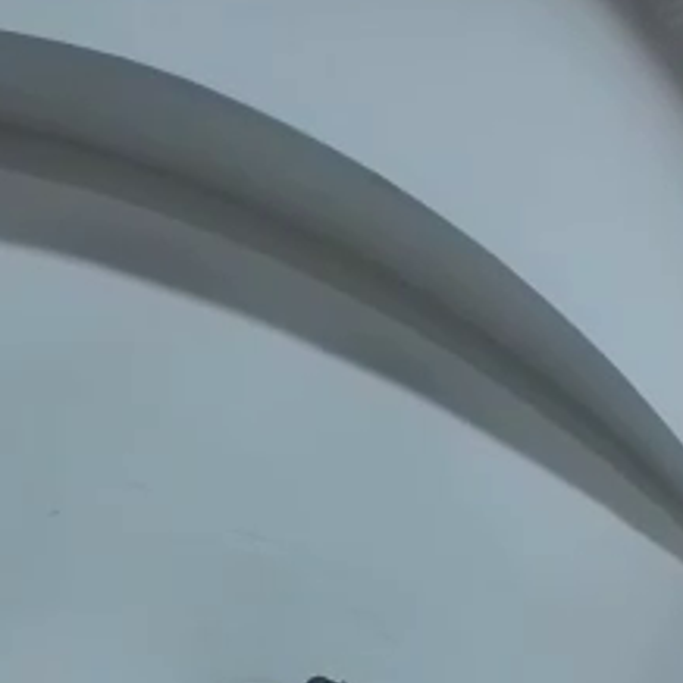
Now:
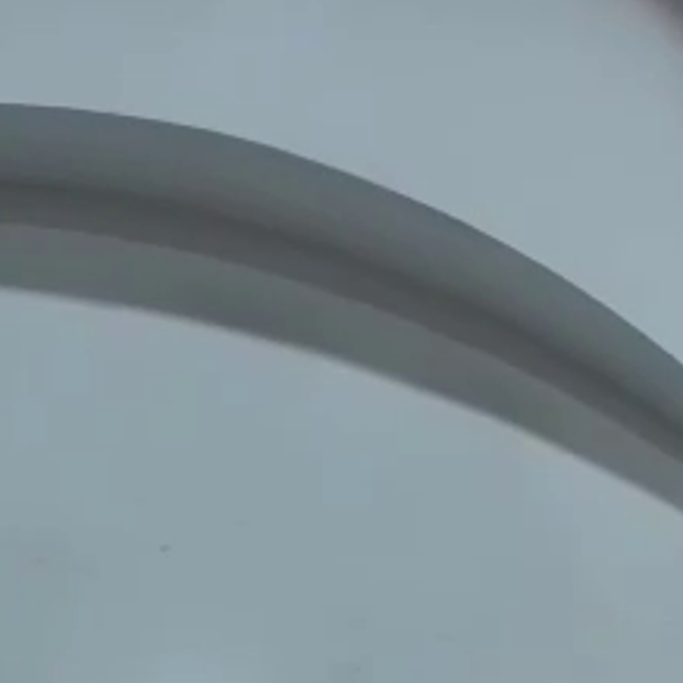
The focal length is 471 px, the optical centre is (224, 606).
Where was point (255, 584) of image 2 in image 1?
[154, 554]
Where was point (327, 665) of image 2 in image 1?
[231, 640]
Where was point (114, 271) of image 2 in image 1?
[14, 207]
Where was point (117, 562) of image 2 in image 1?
[3, 528]
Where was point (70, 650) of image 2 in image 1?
out of view
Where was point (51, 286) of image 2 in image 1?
out of view
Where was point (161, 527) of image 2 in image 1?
[52, 490]
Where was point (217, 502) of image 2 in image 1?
[115, 464]
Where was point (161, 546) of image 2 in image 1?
[52, 511]
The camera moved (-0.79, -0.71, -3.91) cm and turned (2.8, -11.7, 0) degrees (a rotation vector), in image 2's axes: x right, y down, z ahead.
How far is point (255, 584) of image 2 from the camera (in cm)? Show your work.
In image 1: (154, 554)
Lens distortion: small
With the camera's turn undone = (154, 554) rotated by (-2.8, 11.7, 0) degrees = (251, 578)
Shift in y = 578 - 584 = -6 px, too small to triangulate
Depth by eye ≈ 62.5 cm
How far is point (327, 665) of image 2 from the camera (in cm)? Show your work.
In image 1: (231, 640)
Lens distortion: small
With the camera's turn undone = (231, 640) rotated by (-2.8, 11.7, 0) degrees = (329, 664)
Shift in x = 329 - 327 = 2 px, too small to triangulate
Depth by eye ≈ 66.4 cm
